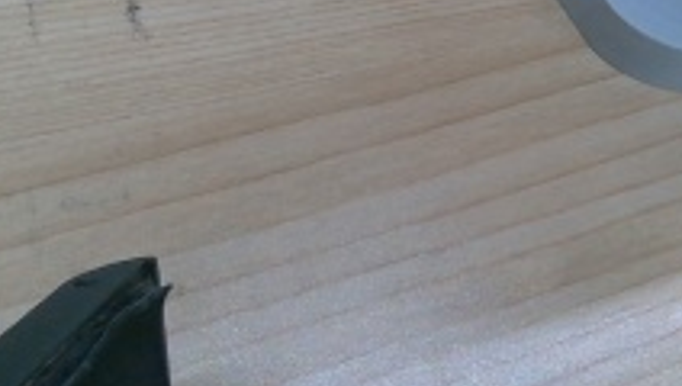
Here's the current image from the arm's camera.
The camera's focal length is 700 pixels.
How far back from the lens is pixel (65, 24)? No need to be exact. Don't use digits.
One hundred fifty-seven millimetres.
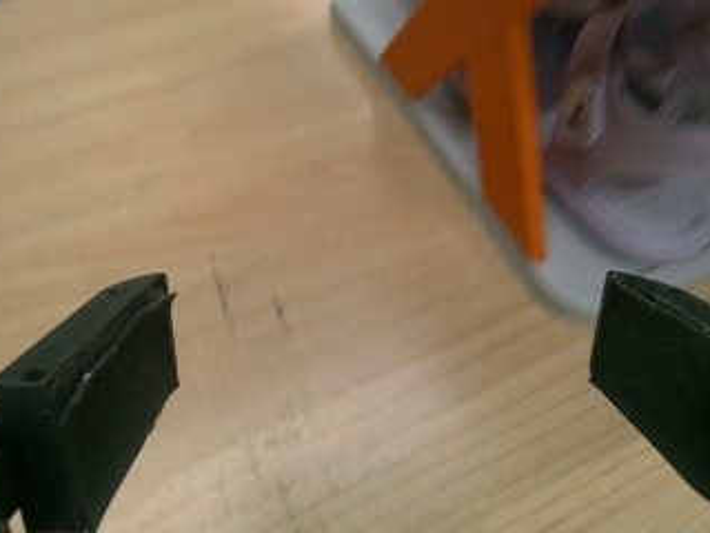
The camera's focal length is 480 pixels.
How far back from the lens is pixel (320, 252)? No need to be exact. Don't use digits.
Two hundred eleven millimetres.
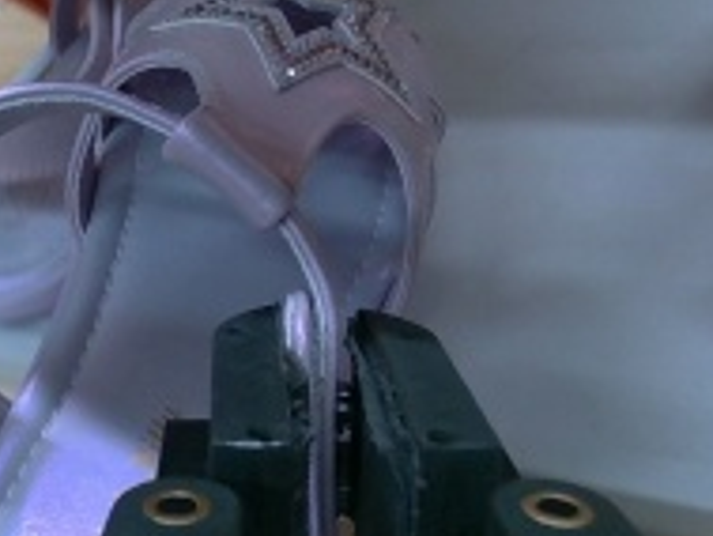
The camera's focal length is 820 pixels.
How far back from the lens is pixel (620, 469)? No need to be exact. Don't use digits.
One hundred fifty-three millimetres.
